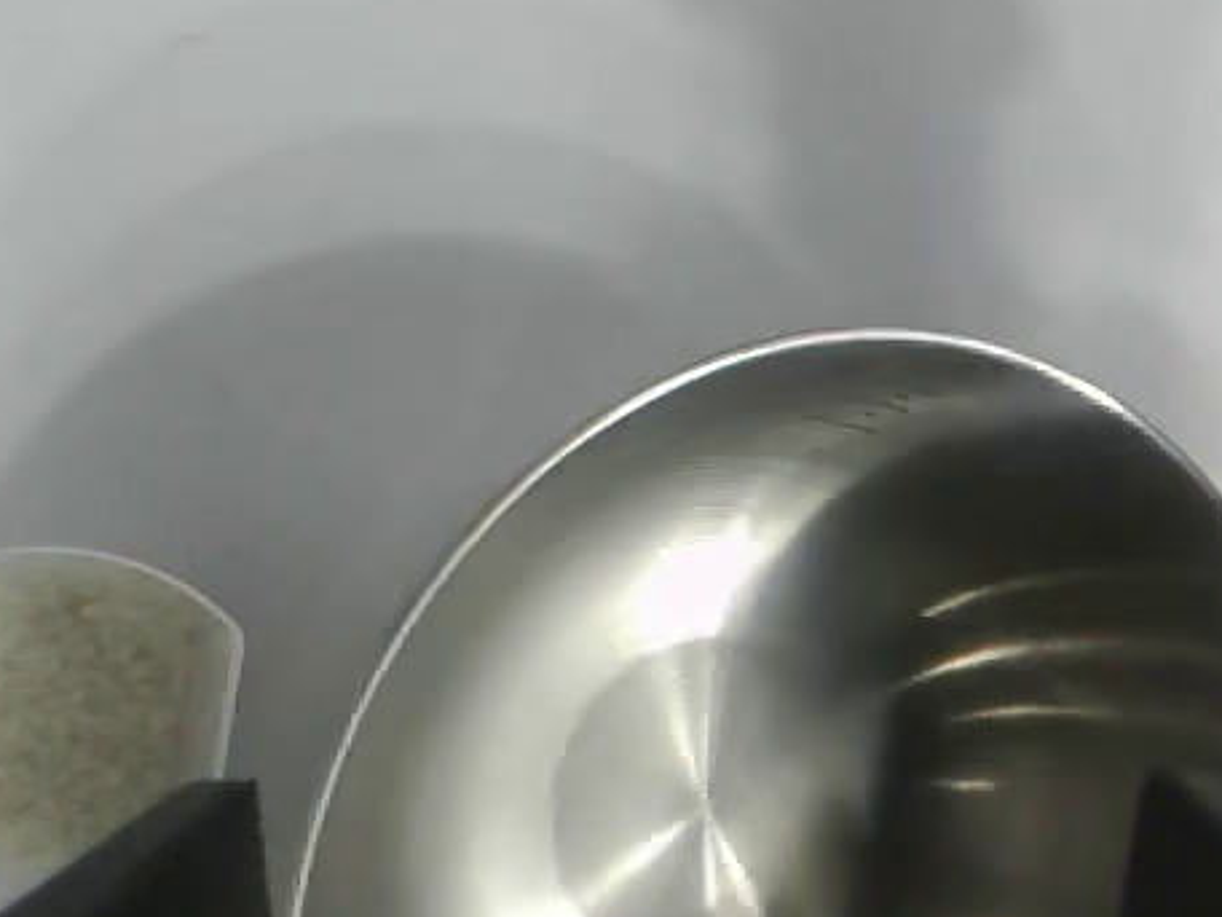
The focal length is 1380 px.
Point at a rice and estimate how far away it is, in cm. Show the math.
Position in the image: (41, 685)
Edge pixels: (15, 856), (66, 565)
Apparent size = √((66 − 15)² + (856 − 565)²) = 295 px
True size ≈ 5.9 cm
Distance from the camera = focal length × true size / apparent size = 1380 × 5.9 / 295 = 27.6 cm
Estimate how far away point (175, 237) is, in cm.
29.5
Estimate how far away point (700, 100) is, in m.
0.34
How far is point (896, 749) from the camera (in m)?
0.33
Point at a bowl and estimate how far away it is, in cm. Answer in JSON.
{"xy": [727, 819], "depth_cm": 33.1}
